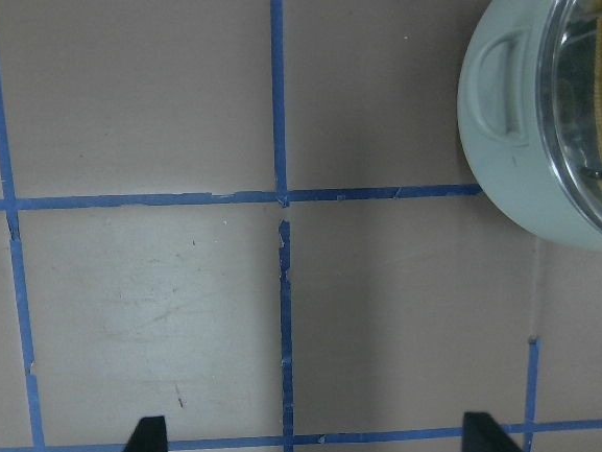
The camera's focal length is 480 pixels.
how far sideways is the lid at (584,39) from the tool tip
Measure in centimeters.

23.4 centimeters right.

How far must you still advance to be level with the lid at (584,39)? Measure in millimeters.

250 millimeters.

